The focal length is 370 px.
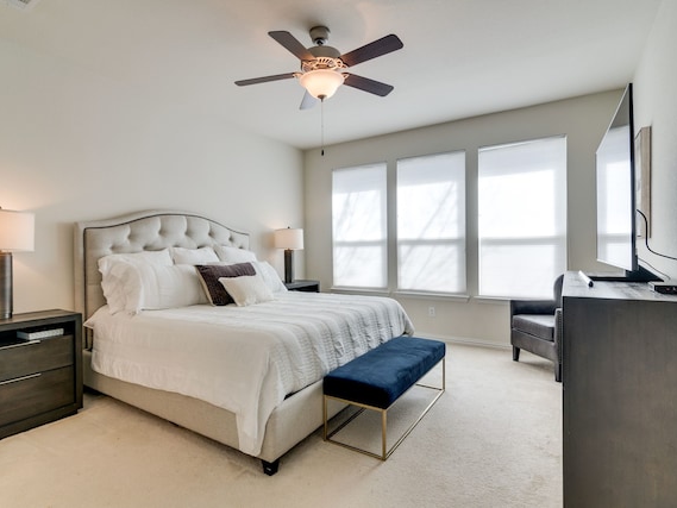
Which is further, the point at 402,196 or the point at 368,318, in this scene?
the point at 402,196

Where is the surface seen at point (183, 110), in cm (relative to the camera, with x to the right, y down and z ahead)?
(-165, -153, 383)

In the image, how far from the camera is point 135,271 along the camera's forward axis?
2782 millimetres

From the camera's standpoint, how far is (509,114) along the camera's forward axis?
13.7 feet

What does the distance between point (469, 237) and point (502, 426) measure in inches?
95.2

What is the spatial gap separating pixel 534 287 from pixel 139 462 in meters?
3.95

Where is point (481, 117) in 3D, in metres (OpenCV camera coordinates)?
(1.64, -1.58, 4.34)

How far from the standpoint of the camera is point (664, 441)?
1.19 meters

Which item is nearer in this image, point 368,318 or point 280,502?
point 280,502

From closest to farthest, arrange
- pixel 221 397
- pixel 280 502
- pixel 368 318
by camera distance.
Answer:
1. pixel 280 502
2. pixel 221 397
3. pixel 368 318

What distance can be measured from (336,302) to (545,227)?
2512 mm

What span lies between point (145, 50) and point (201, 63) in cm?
41

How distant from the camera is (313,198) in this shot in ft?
18.3

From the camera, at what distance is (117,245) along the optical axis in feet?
10.3

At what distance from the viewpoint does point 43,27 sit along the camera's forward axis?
2422 millimetres

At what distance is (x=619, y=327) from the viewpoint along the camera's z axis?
4.09 ft

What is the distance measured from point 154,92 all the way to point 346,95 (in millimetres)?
1863

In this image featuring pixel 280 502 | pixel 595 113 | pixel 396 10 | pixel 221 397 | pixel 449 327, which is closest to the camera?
pixel 280 502

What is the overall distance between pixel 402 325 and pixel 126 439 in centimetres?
224

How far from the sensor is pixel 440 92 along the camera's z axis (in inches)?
143

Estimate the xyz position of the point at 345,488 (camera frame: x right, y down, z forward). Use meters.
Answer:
(0.03, 1.15, 1.80)

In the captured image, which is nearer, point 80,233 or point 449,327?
point 80,233

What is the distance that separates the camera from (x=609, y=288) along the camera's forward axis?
1555 mm
